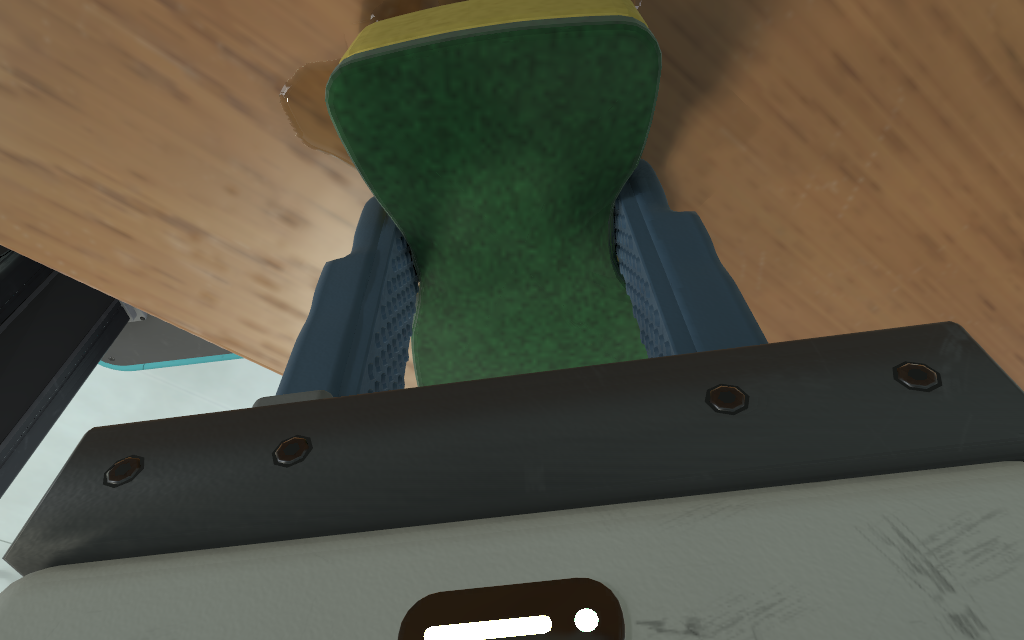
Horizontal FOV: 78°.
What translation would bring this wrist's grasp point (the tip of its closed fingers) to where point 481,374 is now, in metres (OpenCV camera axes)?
(-0.008, 0.042, 0.004)

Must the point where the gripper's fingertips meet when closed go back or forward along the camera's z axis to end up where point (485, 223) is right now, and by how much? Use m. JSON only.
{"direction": "back", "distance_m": 0.023}

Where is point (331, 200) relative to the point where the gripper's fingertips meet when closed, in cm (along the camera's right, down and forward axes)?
(-4.8, -0.4, 0.7)

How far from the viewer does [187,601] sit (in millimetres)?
60

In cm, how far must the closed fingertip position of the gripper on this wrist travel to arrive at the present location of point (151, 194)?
9.4

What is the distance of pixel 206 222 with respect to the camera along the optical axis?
0.564 feet

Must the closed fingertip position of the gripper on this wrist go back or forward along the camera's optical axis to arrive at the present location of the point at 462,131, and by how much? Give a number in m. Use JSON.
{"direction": "back", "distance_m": 0.036}

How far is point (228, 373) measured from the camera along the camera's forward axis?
1303mm

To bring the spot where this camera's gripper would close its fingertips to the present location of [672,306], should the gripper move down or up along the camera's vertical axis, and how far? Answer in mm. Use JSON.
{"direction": "down", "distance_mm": 25}

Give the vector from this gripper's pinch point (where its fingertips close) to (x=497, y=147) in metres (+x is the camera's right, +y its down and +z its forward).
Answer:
(-0.002, -0.007, -0.034)

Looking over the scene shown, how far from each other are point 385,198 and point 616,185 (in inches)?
1.94

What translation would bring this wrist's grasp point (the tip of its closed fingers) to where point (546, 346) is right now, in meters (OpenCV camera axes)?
(0.009, 0.034, -0.001)

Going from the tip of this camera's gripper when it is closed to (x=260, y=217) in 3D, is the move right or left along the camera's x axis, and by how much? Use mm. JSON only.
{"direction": "left", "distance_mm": 68}

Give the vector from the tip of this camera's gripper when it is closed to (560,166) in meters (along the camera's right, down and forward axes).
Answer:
(0.010, -0.004, -0.031)

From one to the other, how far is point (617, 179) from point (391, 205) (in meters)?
0.048

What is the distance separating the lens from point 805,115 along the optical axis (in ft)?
0.520

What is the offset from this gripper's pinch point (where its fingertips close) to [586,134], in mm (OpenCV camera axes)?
(15, -9, -35)

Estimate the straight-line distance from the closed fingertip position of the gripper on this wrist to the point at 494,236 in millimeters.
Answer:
24

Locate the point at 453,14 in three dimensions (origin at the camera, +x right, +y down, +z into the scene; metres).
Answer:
(-0.012, -0.062, 0.129)

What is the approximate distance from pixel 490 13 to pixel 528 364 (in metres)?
0.082
